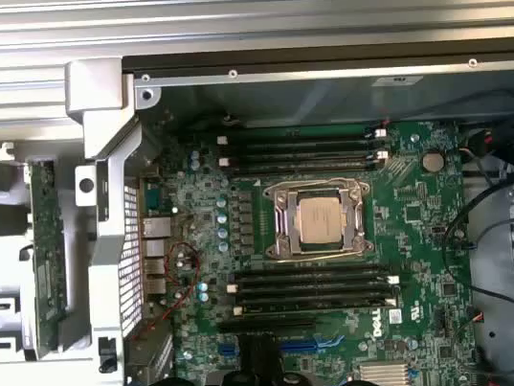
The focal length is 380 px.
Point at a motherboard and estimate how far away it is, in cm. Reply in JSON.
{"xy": [299, 236], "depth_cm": 35.2}
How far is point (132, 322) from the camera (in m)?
0.292
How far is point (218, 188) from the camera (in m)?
0.361
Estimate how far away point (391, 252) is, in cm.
35.7
